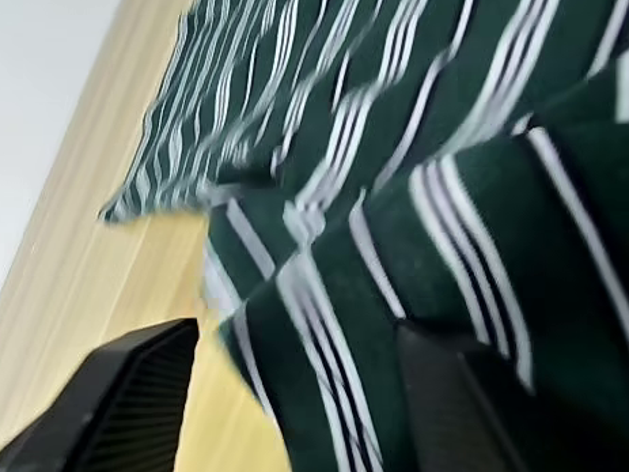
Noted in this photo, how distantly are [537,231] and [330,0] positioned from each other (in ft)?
0.53

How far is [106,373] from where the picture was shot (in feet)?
0.21

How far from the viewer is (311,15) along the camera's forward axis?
210 millimetres

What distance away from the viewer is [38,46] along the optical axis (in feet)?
1.85

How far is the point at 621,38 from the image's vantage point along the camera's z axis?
10.3cm

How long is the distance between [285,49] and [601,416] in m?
0.20

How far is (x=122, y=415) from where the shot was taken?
60 mm

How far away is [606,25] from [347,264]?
83 mm

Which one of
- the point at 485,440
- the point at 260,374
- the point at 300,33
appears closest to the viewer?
the point at 485,440

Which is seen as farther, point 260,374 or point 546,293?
point 260,374

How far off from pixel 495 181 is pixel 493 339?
0.03 meters

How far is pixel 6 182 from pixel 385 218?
636mm

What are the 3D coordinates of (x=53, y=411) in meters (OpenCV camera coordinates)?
(-0.039, 0.026, 0.056)

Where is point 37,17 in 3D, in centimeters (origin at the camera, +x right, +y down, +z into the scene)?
(-36.6, -28.7, 55.6)

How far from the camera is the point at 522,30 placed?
0.403ft

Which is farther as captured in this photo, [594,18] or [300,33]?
[300,33]

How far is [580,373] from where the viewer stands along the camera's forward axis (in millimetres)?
74

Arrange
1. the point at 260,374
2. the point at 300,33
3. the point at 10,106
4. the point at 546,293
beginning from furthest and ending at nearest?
the point at 10,106
the point at 300,33
the point at 260,374
the point at 546,293

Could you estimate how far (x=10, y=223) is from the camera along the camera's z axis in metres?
0.57

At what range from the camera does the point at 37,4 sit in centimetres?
55.4

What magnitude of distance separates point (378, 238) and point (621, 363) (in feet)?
0.18

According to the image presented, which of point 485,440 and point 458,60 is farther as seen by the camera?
point 458,60

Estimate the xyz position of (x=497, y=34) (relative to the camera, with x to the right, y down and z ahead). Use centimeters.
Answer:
(5.2, -5.7, 12.7)
